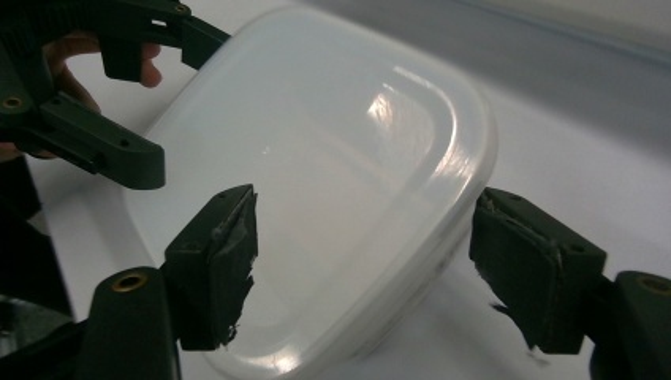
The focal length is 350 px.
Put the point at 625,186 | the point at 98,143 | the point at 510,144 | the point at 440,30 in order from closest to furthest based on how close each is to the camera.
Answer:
the point at 98,143, the point at 625,186, the point at 510,144, the point at 440,30

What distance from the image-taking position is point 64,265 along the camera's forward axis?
225 mm

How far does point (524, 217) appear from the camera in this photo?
0.08 meters

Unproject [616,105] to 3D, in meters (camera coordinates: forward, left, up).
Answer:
(0.155, -0.128, 0.038)

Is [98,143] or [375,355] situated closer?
[98,143]

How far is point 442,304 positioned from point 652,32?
0.15m

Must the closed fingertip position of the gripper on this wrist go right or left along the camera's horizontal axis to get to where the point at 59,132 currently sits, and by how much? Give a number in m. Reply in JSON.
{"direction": "left", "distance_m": 0.103}

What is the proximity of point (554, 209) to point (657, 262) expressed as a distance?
0.04 m

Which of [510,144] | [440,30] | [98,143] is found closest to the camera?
[98,143]

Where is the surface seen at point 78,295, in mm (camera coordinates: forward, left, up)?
(210, 158, -65)

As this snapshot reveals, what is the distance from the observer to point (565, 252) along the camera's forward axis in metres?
0.07

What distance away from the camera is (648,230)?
0.13 metres

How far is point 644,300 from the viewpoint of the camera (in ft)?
0.20

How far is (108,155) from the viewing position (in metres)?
0.12

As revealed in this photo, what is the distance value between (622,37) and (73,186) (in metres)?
0.35

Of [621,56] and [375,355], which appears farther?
[621,56]

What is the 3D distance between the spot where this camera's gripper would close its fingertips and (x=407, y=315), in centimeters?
6.1

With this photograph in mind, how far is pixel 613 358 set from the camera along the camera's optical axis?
0.207 ft

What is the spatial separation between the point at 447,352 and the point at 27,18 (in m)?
0.23

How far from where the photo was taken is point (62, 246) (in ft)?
0.77

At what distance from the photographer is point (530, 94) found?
0.17 m

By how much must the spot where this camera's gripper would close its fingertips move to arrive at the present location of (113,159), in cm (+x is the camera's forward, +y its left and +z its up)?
(0.7, 8.6, 1.7)

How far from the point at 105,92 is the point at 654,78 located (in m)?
0.38

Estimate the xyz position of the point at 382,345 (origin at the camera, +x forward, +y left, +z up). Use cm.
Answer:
(14.3, -2.0, -6.5)

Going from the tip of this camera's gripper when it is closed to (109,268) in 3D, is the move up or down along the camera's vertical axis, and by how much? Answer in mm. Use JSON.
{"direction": "down", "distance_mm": 42}
